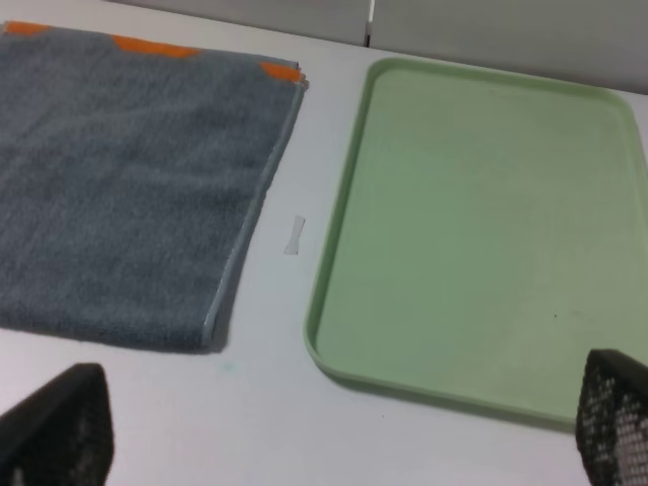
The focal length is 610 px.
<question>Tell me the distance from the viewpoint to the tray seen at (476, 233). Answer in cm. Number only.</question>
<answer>49.1</answer>
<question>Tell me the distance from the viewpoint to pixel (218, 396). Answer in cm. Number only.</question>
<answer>39.2</answer>
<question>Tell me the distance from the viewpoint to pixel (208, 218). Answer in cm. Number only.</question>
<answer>47.3</answer>
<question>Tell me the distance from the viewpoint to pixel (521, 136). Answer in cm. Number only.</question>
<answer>57.3</answer>
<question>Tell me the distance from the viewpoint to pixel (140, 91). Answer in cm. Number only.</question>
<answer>56.2</answer>
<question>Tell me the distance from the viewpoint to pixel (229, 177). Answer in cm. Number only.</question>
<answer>49.7</answer>
